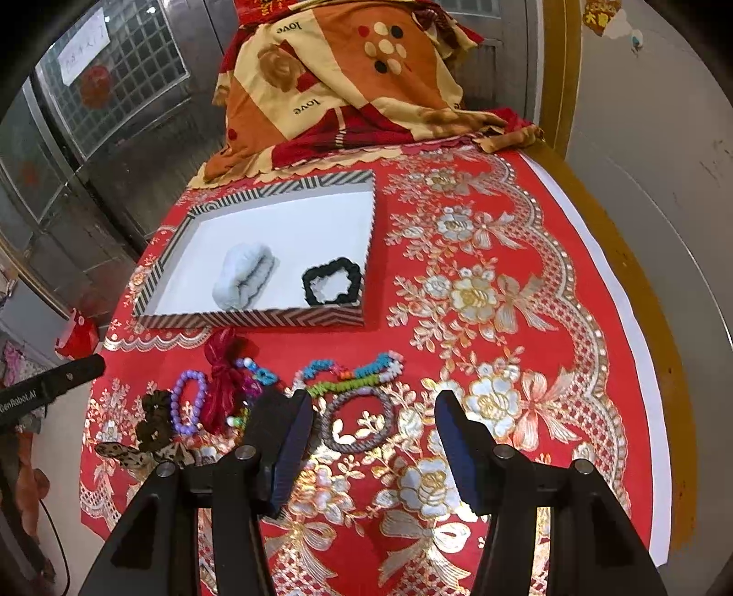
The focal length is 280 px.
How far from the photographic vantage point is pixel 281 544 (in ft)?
0.574

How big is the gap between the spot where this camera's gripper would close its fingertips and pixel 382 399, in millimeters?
98

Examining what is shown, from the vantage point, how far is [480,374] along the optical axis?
226 mm

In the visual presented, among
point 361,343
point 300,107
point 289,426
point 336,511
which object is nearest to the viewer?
point 289,426

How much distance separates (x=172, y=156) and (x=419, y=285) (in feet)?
3.189

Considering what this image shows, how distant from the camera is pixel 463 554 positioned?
154 millimetres

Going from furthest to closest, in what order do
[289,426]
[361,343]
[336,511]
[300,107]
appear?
1. [300,107]
2. [361,343]
3. [336,511]
4. [289,426]

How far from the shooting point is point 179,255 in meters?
0.381

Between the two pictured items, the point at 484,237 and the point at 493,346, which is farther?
the point at 484,237

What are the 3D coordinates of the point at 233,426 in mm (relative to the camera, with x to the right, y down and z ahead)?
(-124, 92, 226)

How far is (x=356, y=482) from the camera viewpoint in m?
0.198

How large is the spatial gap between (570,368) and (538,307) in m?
0.070

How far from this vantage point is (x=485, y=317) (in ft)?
0.827

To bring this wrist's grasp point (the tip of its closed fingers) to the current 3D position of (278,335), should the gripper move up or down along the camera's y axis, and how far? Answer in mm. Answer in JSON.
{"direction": "up", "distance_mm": 26}

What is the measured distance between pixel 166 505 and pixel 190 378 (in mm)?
265

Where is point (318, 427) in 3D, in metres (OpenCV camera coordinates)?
(-0.043, 0.087, 0.226)

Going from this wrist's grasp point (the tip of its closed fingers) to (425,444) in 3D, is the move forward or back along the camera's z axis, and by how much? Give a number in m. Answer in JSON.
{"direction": "forward", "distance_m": 0.077}

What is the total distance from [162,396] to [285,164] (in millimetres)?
451

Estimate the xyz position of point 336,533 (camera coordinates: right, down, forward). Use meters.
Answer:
(-0.026, 0.164, 0.178)

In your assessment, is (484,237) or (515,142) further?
(515,142)

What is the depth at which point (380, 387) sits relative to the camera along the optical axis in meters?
0.236

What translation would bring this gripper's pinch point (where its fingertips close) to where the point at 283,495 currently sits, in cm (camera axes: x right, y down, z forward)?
(-2.6, 1.3, -6.0)

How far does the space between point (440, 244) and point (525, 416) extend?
205mm

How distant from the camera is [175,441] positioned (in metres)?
0.232

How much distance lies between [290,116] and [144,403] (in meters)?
0.589

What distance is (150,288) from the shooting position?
12.75 inches
